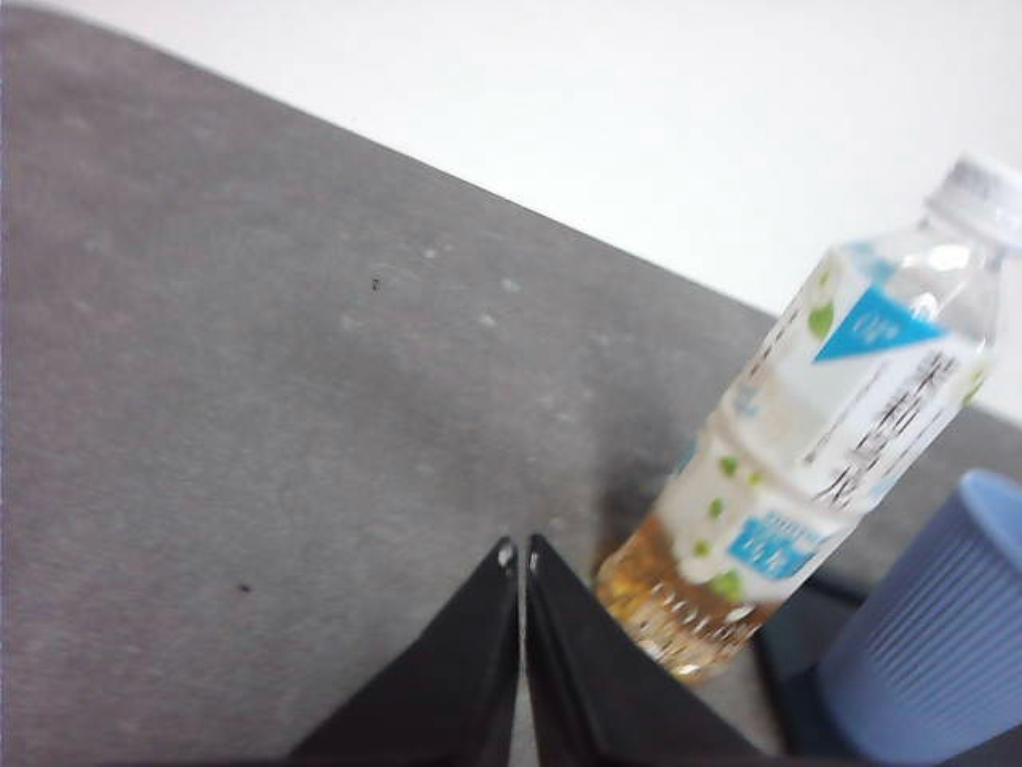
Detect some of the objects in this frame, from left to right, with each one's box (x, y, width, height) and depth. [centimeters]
white plastic bottle: [597, 157, 425, 524]; 21.5 cm
blue cup: [818, 470, 204, 295]; 27.9 cm

